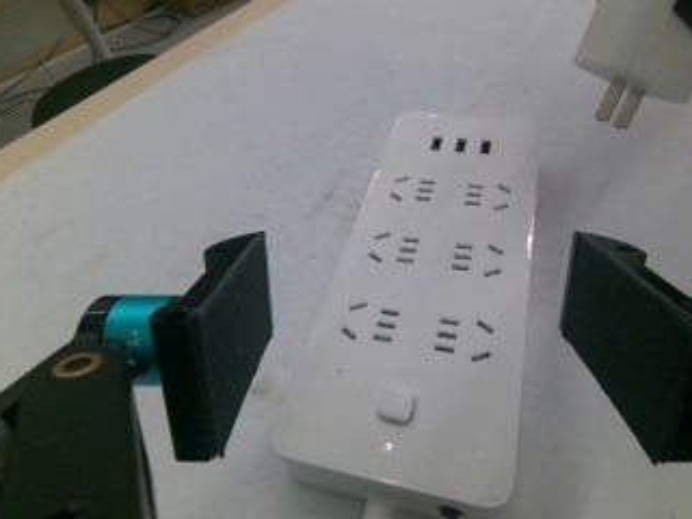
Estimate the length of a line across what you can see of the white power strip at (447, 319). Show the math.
True size: about 8.4 cm
Opposite edges: (323, 310), (524, 325)
Size in the image = sqrt((524 - 323)^2 + (325 - 310)^2) = 202 px
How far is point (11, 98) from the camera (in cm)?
199.3
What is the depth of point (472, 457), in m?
0.158
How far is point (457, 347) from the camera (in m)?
0.186
